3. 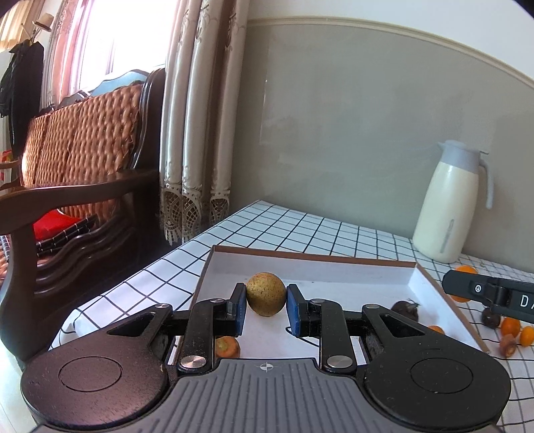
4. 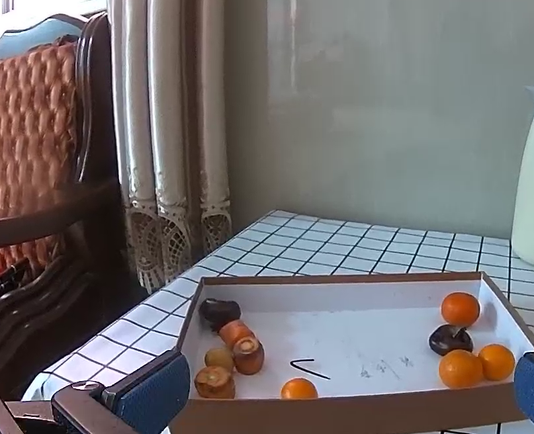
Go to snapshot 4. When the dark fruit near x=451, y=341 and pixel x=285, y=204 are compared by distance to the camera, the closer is the dark fruit near x=451, y=341.
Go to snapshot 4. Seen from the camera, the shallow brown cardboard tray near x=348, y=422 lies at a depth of 363 mm.
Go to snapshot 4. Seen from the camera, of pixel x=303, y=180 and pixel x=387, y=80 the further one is pixel x=303, y=180.
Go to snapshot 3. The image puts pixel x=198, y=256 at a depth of 395 mm.
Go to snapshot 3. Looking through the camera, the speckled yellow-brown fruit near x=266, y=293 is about 135 mm away.
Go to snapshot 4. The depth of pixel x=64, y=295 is 893 mm.
